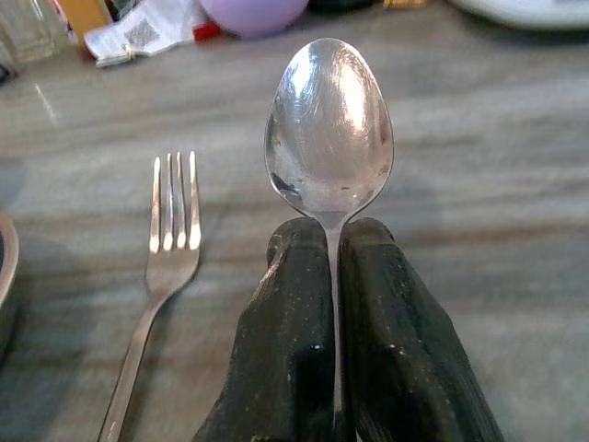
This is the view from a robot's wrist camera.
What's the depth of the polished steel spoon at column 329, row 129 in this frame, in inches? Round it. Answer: approx. 5 inches
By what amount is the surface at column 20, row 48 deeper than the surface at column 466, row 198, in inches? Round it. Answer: approx. 14 inches
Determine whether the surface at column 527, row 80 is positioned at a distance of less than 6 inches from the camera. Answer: no
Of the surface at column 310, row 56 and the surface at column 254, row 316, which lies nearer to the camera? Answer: the surface at column 254, row 316
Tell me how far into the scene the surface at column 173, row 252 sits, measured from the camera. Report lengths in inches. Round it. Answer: approx. 6 inches
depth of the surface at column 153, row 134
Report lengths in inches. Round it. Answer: approx. 10 inches
